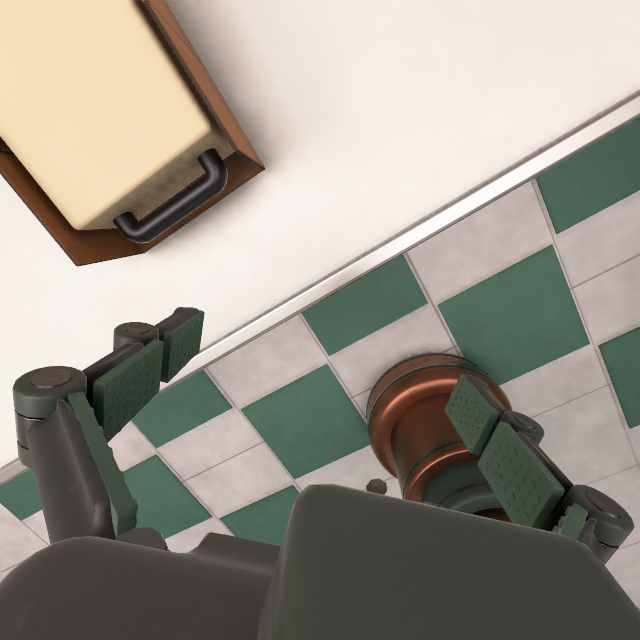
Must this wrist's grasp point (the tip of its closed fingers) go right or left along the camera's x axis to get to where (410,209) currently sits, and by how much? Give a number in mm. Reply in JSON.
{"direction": "right", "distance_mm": 75}

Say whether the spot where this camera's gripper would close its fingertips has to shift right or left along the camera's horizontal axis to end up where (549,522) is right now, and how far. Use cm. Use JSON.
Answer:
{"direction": "right", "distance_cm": 7.2}

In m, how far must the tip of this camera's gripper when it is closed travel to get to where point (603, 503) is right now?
0.115

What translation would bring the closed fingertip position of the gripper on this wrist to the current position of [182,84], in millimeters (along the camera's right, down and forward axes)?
(-89, -167, 22)

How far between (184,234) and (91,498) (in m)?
0.269

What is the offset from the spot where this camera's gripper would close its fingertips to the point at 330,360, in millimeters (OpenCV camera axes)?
(37, 138, 1090)

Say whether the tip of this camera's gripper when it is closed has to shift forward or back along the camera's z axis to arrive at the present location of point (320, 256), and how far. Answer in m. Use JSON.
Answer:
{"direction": "forward", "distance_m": 0.124}

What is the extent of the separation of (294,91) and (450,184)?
150 mm

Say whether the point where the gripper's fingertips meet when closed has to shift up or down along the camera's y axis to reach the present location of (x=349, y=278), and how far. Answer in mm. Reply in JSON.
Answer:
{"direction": "up", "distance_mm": 62}

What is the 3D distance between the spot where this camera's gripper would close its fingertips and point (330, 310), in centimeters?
101.9

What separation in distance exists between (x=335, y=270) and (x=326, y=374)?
1011 mm

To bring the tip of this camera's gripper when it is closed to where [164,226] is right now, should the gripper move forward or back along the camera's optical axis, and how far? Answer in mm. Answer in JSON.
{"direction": "forward", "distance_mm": 74}

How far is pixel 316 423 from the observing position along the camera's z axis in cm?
134.6

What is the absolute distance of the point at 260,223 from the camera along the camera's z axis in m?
0.288

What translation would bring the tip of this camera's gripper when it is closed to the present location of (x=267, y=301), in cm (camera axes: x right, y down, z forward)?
(-5.7, -4.1, 14.0)

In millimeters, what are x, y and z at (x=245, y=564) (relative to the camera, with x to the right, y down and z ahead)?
(-11, 35, 45)

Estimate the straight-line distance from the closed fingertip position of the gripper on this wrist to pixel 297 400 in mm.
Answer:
1189

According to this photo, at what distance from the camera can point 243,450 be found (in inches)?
55.67

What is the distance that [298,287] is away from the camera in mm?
305

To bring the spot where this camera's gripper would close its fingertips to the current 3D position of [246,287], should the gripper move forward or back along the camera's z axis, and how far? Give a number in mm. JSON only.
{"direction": "forward", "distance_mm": 136}
